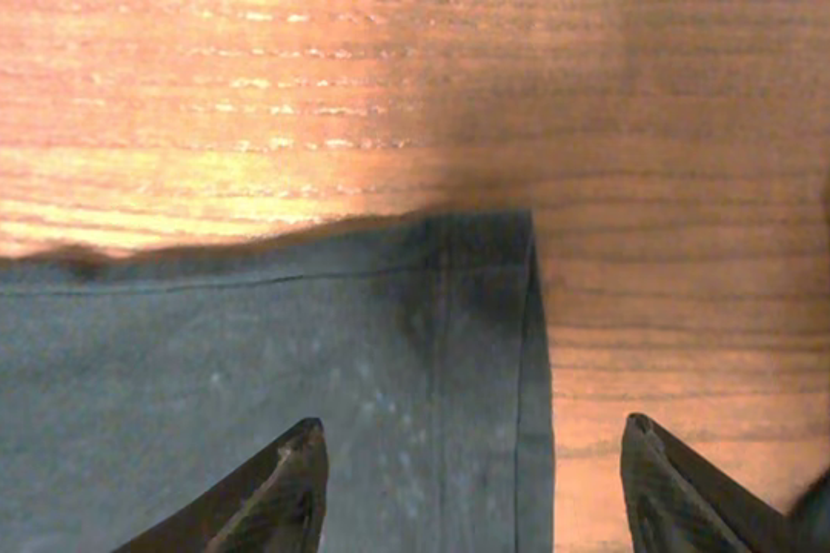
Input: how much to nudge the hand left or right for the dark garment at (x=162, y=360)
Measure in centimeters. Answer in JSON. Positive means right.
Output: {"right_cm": -8.2}
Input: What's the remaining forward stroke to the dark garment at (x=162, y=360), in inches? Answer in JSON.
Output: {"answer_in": 1.5}
